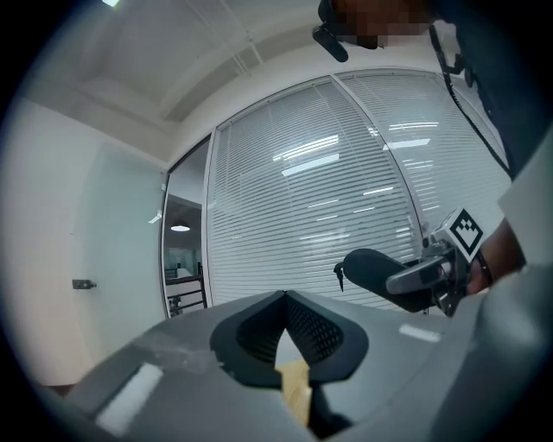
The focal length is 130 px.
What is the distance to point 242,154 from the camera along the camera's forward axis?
2.626 feet

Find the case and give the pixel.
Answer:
[377,271]

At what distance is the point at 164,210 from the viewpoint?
1.228m

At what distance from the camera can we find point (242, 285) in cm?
62.6

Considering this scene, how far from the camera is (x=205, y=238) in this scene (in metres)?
0.758

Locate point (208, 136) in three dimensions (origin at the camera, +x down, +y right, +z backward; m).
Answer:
(-0.820, -0.669, -1.032)

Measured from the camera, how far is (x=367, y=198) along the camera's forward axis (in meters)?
0.478

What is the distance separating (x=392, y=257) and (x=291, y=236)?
43.0 centimetres

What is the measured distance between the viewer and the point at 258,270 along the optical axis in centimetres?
60.9

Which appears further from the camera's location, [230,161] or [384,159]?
[230,161]

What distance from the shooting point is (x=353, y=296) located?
0.434 metres

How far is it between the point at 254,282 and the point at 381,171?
78.9 cm

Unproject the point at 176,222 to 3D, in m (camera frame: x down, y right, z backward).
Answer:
(0.006, -2.293, -2.504)

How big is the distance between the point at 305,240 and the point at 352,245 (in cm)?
19.7

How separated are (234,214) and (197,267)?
2.787m

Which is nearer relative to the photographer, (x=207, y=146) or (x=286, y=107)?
(x=286, y=107)

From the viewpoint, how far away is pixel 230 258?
2.234ft

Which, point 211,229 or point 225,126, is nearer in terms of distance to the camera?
point 211,229
